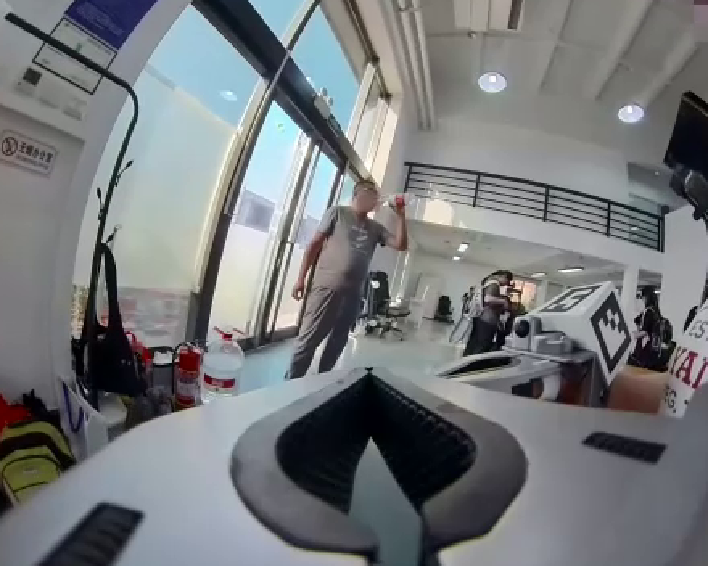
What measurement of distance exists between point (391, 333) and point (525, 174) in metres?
4.105

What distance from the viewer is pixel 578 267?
171.33 inches

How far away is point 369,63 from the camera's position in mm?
2870

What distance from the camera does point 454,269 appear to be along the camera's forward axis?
5.095 m

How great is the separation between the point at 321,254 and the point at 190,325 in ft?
3.713

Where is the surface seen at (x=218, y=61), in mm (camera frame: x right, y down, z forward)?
(-966, -1481, 1142)

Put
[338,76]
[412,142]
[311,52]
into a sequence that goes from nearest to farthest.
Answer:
[311,52], [338,76], [412,142]

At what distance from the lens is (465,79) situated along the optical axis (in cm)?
366.9

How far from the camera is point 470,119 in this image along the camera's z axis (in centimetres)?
407.7

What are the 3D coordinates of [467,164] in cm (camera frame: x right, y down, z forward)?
(227.4, -233.9, 418.9)

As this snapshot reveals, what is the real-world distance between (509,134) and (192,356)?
19.575 ft

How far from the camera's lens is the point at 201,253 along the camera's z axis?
160.9 cm

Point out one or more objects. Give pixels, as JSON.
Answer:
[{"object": "black bag", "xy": [107, 348]}, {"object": "black coat rack", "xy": [124, 147]}]

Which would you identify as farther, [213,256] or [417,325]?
[417,325]

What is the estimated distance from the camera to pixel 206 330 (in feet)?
5.749

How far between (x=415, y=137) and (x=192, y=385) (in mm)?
5395

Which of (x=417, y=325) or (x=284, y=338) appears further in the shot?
(x=417, y=325)

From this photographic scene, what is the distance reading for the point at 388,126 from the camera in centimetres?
363.5
